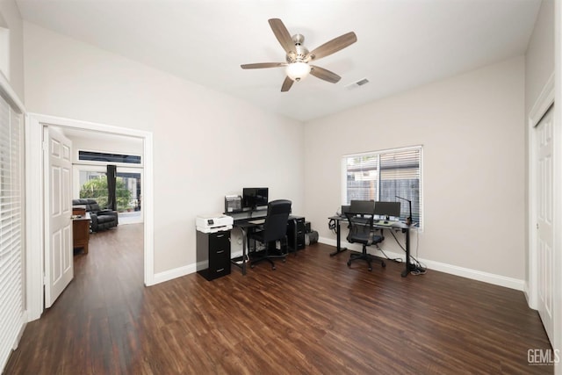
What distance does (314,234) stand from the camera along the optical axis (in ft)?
16.3

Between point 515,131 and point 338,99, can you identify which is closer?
point 515,131

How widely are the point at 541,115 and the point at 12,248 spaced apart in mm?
5038

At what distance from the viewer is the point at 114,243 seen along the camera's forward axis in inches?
200

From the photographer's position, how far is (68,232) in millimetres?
2941

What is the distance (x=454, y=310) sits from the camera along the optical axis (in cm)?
233

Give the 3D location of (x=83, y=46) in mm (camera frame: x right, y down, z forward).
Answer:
(-2350, -1675, 2498)

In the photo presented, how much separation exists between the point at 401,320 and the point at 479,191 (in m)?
2.27

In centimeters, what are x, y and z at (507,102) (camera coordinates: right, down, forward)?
(304, -114, 281)

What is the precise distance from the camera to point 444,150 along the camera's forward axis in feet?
10.9

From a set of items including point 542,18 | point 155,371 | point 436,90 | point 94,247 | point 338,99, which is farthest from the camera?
point 94,247

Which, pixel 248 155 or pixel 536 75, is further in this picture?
pixel 248 155

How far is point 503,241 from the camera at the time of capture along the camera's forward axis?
9.40ft

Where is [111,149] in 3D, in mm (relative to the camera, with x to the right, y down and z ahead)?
(-5855, -1308, 7258)

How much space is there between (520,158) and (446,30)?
1.94 meters

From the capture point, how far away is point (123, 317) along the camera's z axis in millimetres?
2229

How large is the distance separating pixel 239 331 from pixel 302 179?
12.7 ft

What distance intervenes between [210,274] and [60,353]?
5.14ft

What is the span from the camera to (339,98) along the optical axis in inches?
157

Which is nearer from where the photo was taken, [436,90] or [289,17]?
[289,17]

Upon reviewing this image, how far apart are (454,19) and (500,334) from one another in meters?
3.07

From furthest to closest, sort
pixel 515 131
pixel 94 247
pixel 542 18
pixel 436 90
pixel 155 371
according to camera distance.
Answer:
pixel 94 247 → pixel 436 90 → pixel 515 131 → pixel 542 18 → pixel 155 371

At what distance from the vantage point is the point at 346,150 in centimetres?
458
